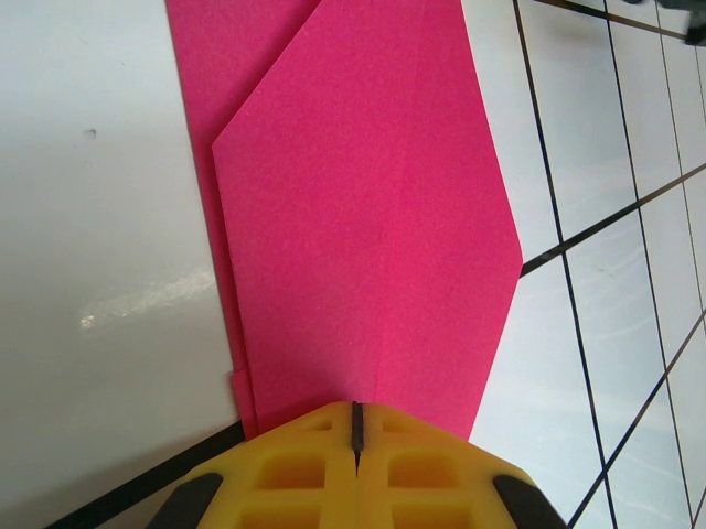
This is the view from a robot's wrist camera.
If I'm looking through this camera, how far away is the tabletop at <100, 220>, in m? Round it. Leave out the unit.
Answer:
0.07
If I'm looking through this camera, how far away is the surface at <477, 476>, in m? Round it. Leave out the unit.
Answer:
0.06
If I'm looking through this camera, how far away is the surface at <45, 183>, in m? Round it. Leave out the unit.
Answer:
0.07
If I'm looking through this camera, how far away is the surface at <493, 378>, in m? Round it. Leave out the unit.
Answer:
0.14
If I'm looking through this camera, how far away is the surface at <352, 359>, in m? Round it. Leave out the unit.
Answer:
0.10
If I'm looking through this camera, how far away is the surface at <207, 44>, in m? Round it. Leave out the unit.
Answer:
0.08
